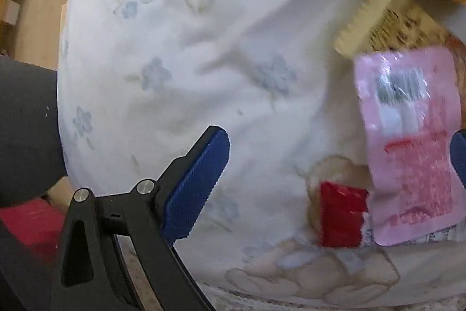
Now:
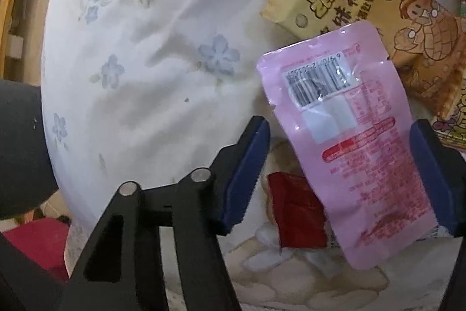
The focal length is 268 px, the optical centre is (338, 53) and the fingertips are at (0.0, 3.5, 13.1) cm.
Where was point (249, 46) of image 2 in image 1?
[305, 70]
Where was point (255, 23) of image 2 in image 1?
[313, 49]
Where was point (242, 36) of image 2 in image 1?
[300, 60]
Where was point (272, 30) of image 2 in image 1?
[330, 58]
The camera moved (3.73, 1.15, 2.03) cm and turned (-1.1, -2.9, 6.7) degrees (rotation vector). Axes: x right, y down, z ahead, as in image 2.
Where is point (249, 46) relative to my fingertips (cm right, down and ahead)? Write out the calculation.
Match in image 1: (305, 70)
Lens distortion: small
Corrected for the turn = (305, 70) rotated by (1.1, 2.9, -6.7) degrees = (321, 68)
Parallax in x = 321 − 249 = 72 px
Pixels from centre = 321 − 338 = -17 px
Depth = (focal length × move right − pixels from centre × move ahead) ÷ parallax = (268 × 3.73 − (-17) × 2.03) ÷ 72 = (999.64 − (-34.51)) ÷ 72 = 1034.15 ÷ 72 = 14.4 cm
Right of the camera ≈ -5.0 cm
Down from the camera ≈ -0.4 cm
Offset = (right, down, depth) − fingertips = (-5.0, -0.4, 14.4) − (0.0, 3.5, 13.1) = (-5.0, -3.9, 1.3) cm
Between the fingers? no
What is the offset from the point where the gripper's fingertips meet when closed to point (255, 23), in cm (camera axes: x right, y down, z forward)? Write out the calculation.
Match in image 1: (313, 49)
Lens distortion: small
Corrected for the turn = (313, 49) rotated by (1.1, 2.9, -6.7) degrees = (326, 46)
Parallax in x = 326 − 255 = 71 px
Pixels from centre = 326 − 338 = -12 px
Depth = (focal length × move right − pixels from centre × move ahead) ÷ parallax = (268 × 3.73 − (-12) × 2.03) ÷ 71 = (999.64 − (-24.36)) ÷ 71 = 1024 ÷ 71 = 14.4 cm
Right of the camera ≈ -4.7 cm
Down from the camera ≈ -1.7 cm
Offset = (right, down, depth) − fingertips = (-4.7, -1.7, 14.4) − (0.0, 3.5, 13.1) = (-4.7, -5.2, 1.3) cm
Between the fingers? no
